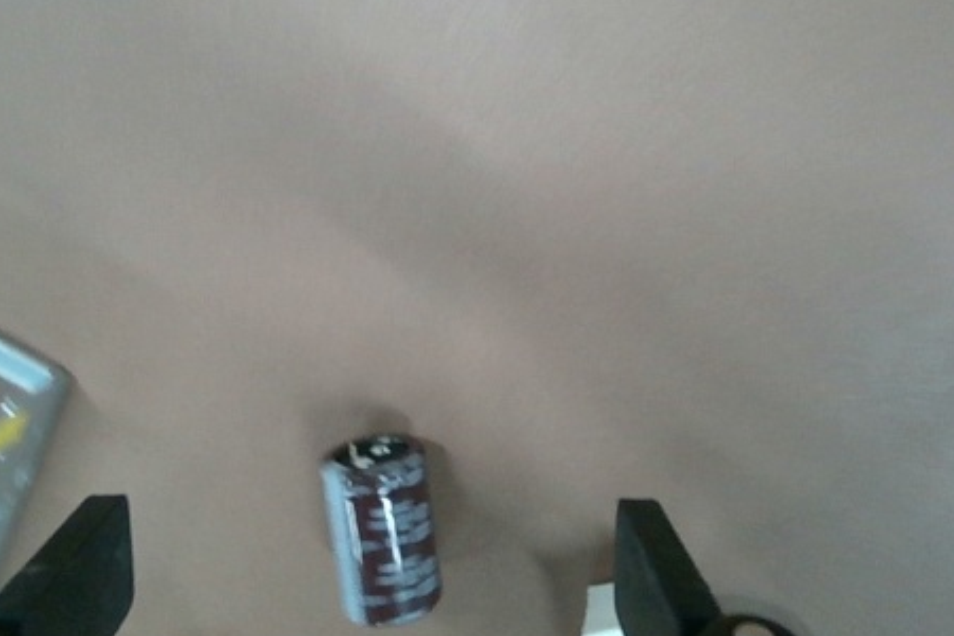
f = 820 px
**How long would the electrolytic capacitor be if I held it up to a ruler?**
2.1 inches

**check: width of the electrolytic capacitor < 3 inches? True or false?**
True

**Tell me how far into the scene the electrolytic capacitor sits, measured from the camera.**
9.2 inches

